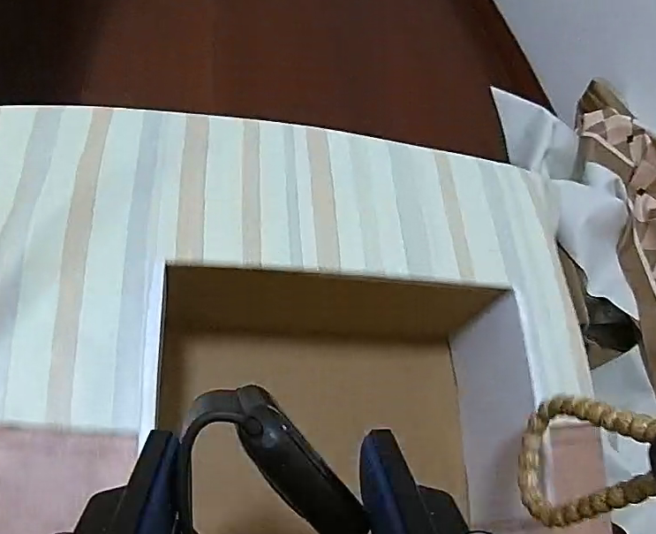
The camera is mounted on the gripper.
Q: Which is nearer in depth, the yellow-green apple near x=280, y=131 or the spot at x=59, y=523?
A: I don't see the yellow-green apple anywhere in the frame.
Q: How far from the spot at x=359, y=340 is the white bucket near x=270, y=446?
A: This photo doesn't show any white bucket.
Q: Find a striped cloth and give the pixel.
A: x=0, y=249
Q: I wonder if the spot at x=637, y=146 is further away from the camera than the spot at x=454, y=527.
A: yes
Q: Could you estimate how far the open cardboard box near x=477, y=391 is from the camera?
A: about 29.1 cm
